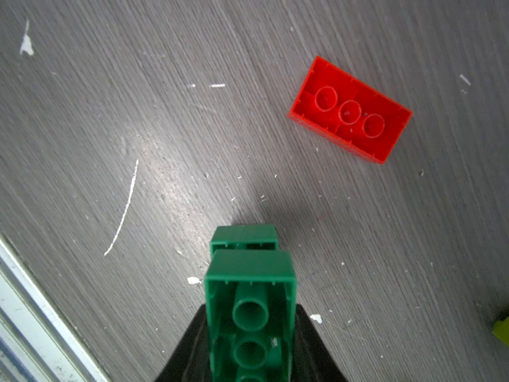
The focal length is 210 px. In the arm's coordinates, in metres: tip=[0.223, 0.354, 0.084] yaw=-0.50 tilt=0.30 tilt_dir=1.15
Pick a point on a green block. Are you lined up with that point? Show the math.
Green block: pixel (250, 277)
Where the gripper would land: (257, 314)
Error right in the image ~ -0.002 m
Error up in the image ~ 0.026 m
Image right, in the arm's axes = (cos(yaw), sin(yaw)) = (cos(-0.50), sin(-0.50)) = (0.878, -0.479)
Image up, in the arm's axes = (-sin(yaw), cos(yaw)) = (0.479, 0.878)
Move = error right * image right + error up * image up = -0.002 * (0.878, -0.479) + 0.026 * (0.479, 0.878) = (0.011, 0.024) m
Goal = tip + move = (0.223, 0.354) + (0.011, 0.024) = (0.234, 0.378) m
Distance to move = sqrt(0.011**2 + 0.024**2) = 0.026 m
Lined up (within 0.02 m)? 0.026 >= 0.02, so no
